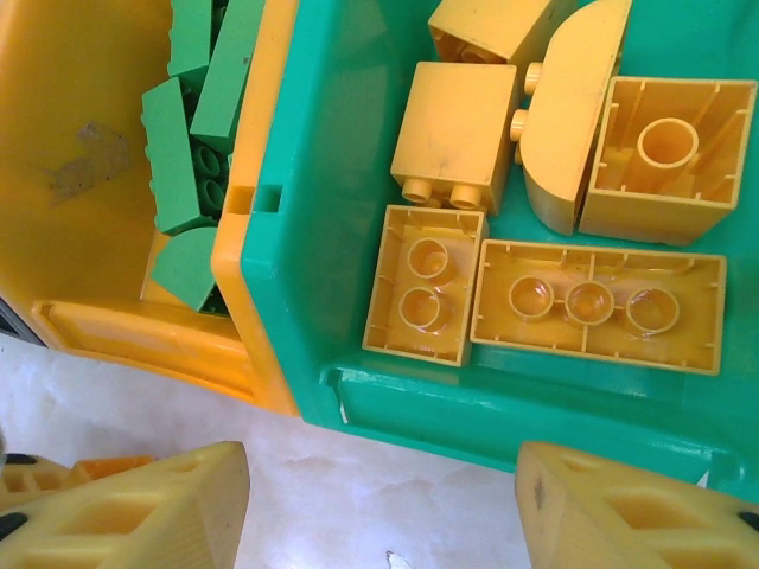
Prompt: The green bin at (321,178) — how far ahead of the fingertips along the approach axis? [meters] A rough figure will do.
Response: 0.05m

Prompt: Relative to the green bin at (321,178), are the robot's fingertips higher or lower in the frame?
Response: lower

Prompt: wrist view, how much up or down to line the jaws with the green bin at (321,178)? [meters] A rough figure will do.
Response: up by 0.05m

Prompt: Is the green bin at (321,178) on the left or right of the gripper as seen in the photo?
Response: left

